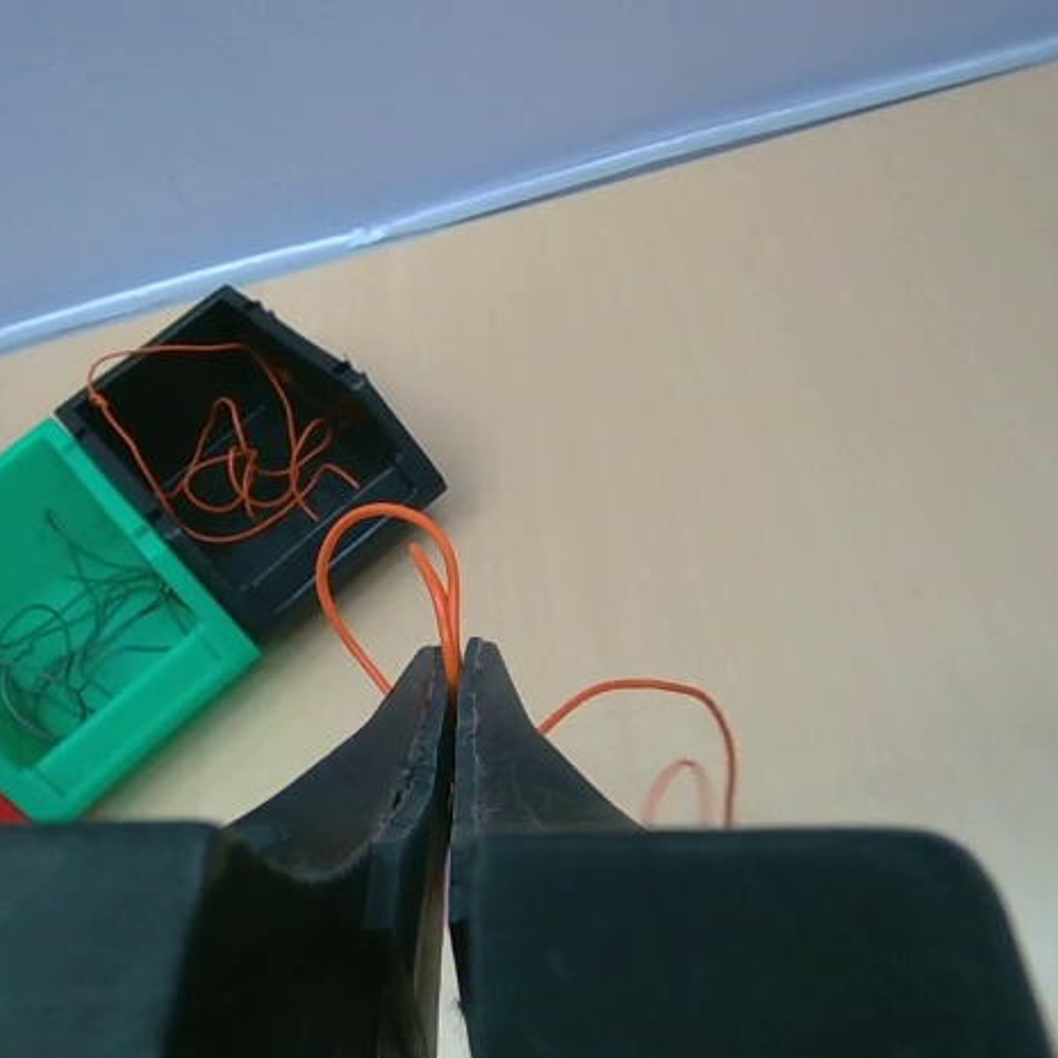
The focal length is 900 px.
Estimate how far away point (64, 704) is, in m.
0.457
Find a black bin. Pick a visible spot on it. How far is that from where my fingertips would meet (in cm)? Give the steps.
Where the fingertips would meet: at (459, 668), depth ≈ 14.9 cm
Black bin: at (164, 392), depth ≈ 50.4 cm
Forward = object depth − fingertip depth = 50.4 − 14.9 = 35.5 cm
Right of the fingertips ≈ -17.8 cm
Down from the fingertips ≈ -10.9 cm
Straight-line distance = √(forward² + right² + down²) = √(35.5² + (-17.8)² + (-10.9)²) = 41.2 cm
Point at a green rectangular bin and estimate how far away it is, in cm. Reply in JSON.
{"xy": [60, 642], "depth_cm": 48.2}
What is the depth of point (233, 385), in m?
0.528
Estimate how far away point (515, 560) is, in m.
0.438
